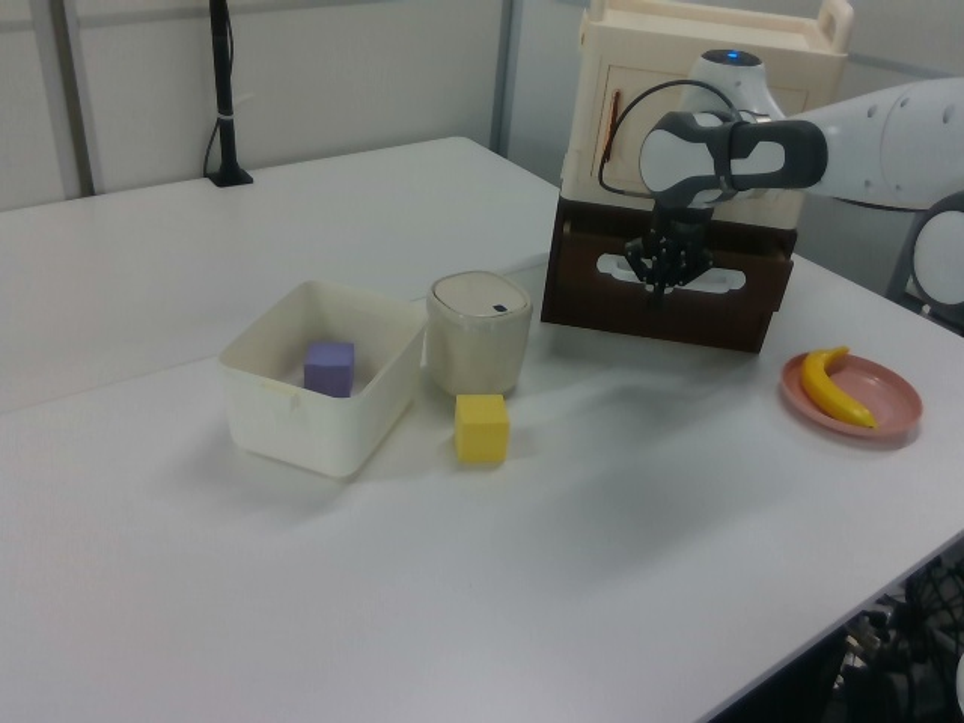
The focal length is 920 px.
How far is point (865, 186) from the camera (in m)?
0.803
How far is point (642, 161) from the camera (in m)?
1.003
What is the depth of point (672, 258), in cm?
121.4
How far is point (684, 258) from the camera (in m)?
1.203
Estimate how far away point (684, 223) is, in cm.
114.8
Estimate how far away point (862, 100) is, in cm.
80.9
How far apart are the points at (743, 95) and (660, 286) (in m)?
0.309
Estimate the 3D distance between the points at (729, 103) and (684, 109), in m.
0.058
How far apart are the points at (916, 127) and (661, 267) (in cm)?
49.4
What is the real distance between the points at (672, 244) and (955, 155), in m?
0.502
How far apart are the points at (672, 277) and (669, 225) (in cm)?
10.0
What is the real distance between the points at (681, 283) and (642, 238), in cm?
9.0
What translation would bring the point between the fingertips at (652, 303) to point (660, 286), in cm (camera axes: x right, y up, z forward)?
0.5, 2.1, -2.9
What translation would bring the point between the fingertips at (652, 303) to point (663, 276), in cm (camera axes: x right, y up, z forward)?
0.9, 3.5, -3.0
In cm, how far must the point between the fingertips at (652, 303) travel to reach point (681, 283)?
5.6
